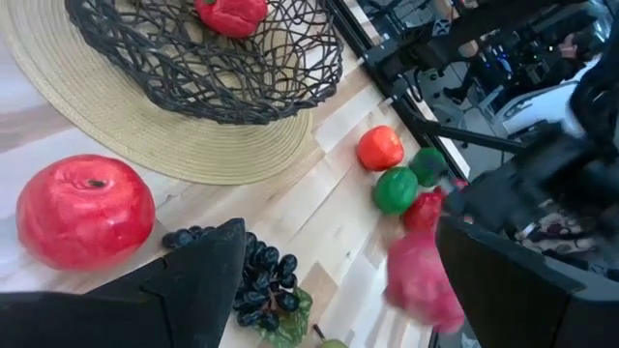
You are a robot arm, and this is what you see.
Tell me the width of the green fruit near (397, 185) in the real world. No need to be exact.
66 mm

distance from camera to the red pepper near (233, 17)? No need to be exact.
386 mm

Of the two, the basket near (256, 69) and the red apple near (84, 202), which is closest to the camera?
the red apple

